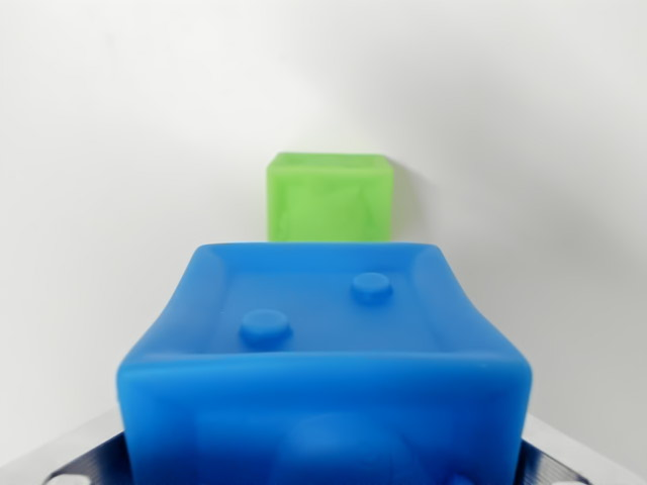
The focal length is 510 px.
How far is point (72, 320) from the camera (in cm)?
28.9
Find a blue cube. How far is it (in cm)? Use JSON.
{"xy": [336, 409], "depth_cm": 7.1}
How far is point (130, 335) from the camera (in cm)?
29.2
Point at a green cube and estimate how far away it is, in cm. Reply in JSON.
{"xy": [325, 196], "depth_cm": 21.8}
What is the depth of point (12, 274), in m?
0.28
